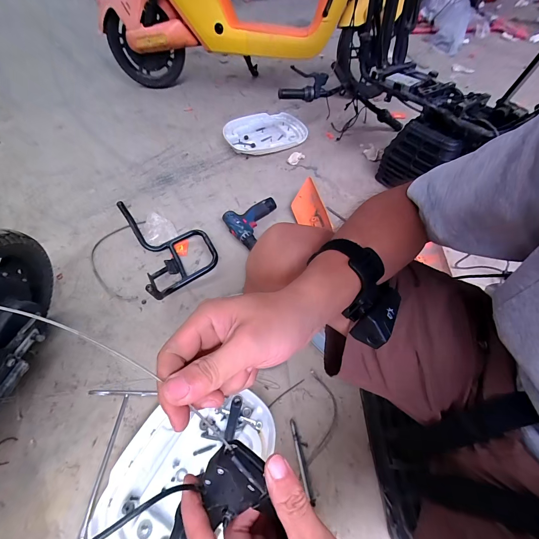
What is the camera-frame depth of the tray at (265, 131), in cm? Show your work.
Edge pixels: (225, 140), (304, 125)
Real size across the view: about 37.3 cm
Size in pixels = sqrt((304 - 225)^2 + (140 - 125)^2) = 80 px
Focal length: about 280 px
Depth = focal length * real size / size in pixels = 280 * 37.3 / 80 = 130.6 cm
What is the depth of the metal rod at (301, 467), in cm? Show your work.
Edge pixels: (293, 419), (311, 504)
Real size across the view: about 18.1 cm
Size in pixels = sqrt((311 - 293)^2 + (504 - 419)^2) = 87 px
Depth = focal length * real size / size in pixels = 280 * 18.1 / 87 = 58.3 cm
